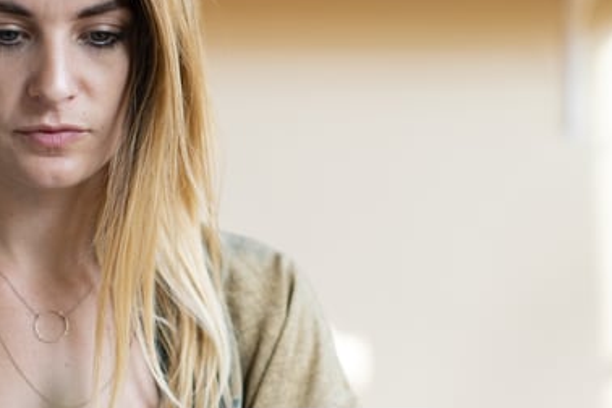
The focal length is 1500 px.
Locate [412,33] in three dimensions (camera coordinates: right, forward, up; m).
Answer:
(0.18, 2.55, 0.29)

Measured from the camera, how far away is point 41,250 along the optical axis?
1.53 meters

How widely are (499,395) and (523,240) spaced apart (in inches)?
10.6

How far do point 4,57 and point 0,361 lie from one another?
0.30 m

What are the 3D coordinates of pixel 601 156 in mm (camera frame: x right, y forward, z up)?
(510, 2588, 82)

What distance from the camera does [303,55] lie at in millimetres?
2531

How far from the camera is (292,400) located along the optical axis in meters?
1.48

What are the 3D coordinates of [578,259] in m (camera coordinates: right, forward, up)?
(0.47, 2.59, -0.10)

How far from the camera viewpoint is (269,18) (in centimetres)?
252

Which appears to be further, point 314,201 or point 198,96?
point 314,201

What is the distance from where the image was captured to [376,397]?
2.58 meters

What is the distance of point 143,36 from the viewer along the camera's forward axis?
1411 millimetres

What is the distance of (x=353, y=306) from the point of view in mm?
2564

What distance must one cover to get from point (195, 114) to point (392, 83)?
1.12m

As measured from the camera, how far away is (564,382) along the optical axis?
260cm

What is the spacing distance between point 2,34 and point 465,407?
55.7 inches

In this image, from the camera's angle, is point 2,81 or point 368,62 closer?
point 2,81

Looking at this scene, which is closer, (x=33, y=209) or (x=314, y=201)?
(x=33, y=209)

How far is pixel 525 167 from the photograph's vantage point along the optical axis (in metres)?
2.58

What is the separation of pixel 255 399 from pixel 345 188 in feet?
3.58

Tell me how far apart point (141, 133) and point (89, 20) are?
0.13m
